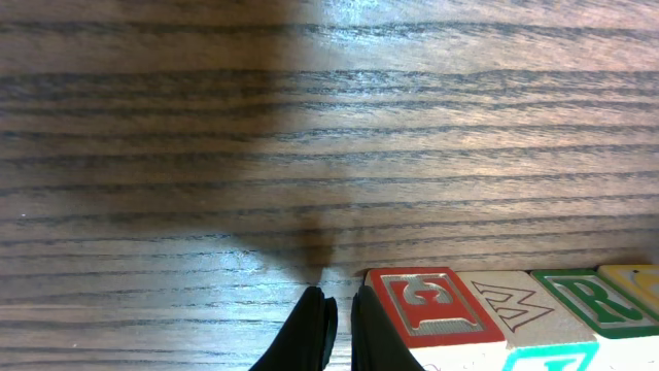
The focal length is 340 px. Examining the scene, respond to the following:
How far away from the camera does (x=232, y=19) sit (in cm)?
7.0

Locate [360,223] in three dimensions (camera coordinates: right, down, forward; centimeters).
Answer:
(0.9, 1.1, 9.7)

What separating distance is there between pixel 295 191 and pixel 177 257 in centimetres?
3.7

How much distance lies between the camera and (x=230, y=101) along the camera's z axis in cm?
7.6

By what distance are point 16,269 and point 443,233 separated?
116 mm

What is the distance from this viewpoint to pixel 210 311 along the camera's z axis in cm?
10.0

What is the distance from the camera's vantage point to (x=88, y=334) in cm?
9.6

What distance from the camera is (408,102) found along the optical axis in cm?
8.4

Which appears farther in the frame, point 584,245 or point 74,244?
point 584,245

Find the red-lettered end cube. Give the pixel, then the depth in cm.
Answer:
(427, 307), 9.3 cm

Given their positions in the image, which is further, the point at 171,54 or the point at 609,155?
the point at 609,155

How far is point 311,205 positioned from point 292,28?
4.4 centimetres

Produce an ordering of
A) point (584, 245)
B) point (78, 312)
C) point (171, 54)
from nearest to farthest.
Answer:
point (171, 54) < point (78, 312) < point (584, 245)

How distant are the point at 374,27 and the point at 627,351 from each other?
11.3 centimetres

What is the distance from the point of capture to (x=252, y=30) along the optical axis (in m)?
0.071

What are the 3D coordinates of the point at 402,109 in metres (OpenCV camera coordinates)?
(0.018, -0.019, 0.085)

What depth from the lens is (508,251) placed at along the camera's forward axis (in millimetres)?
113

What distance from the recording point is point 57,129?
0.072m
